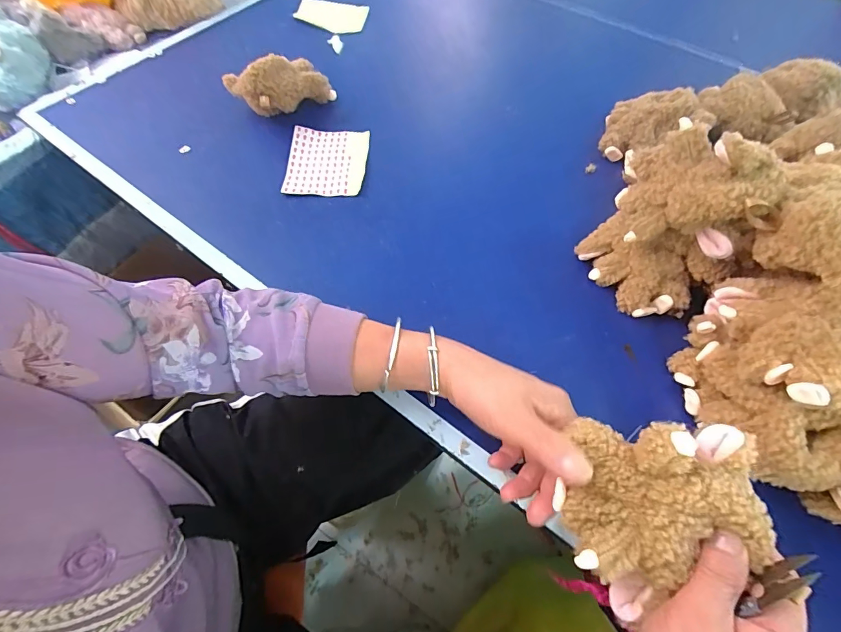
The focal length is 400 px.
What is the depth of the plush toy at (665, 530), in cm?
24.5
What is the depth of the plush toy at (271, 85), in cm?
53.6
